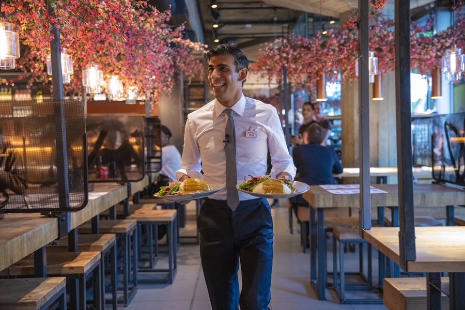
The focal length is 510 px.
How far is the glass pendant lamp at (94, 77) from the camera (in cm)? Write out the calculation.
Opposite edges: (93, 64), (93, 93)
Actual size ≈ 32.4 cm
Size in the image = 93 - 64 = 29 px
Depth = focal length × actual size / size in the image = 510 × 32.4 / 29 = 569.8 cm
